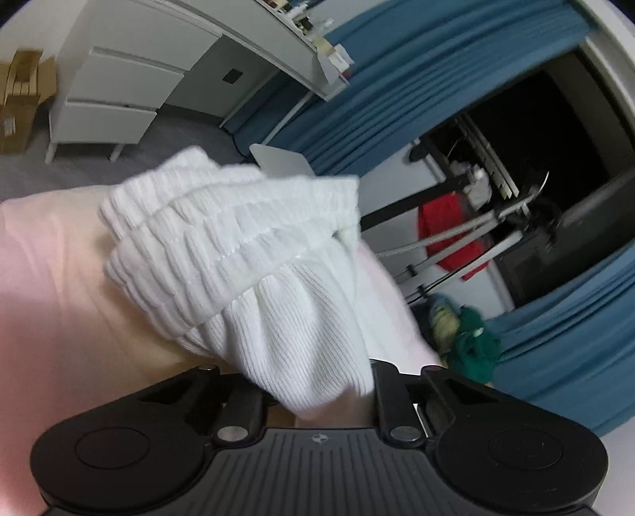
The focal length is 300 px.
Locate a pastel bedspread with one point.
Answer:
[60, 278]

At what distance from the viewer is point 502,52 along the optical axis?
1.226 metres

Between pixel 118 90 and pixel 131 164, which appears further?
pixel 131 164

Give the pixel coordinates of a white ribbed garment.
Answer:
(245, 254)

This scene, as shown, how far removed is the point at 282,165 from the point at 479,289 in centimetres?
129.1

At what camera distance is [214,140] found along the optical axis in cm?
160.9

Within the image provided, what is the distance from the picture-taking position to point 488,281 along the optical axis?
155.6 cm

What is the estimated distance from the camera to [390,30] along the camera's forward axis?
1.452 meters

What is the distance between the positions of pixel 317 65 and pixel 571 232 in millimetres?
1823

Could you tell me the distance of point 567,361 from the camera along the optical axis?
1.380 meters

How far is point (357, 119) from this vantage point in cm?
163.9

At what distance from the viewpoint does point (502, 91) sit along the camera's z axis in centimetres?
150.7

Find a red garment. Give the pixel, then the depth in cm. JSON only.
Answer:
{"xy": [439, 213], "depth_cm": 120.7}

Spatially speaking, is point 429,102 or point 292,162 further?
point 429,102

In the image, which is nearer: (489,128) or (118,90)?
(118,90)

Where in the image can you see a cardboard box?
[19,99]

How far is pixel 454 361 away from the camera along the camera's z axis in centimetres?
119.5

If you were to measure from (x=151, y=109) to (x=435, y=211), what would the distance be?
4.002 feet

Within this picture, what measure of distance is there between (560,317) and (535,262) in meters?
0.413

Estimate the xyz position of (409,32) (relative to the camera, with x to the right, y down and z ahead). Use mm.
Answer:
(573, -1603, 1405)

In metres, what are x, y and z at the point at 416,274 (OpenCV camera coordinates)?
(0.419, -0.008, 1.293)
